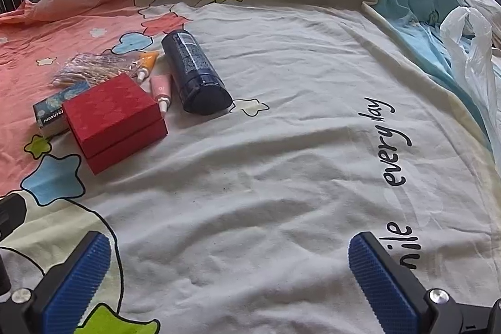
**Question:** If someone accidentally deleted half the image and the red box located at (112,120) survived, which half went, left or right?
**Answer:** Right

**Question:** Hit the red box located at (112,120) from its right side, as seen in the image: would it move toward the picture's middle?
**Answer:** No

